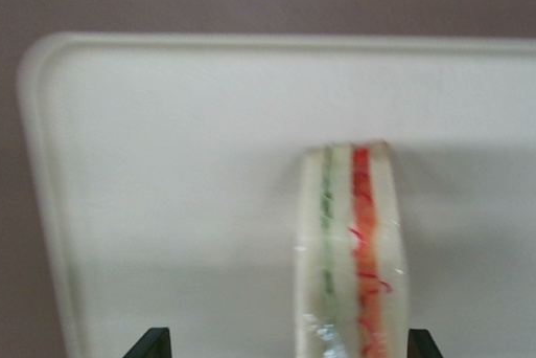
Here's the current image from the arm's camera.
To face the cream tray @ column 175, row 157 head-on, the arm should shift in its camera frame up.
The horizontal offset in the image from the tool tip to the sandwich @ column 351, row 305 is 2.5 cm right.
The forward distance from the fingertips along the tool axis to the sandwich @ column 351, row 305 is 2.0 cm.
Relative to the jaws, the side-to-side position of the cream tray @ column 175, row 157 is 7.5 cm left.
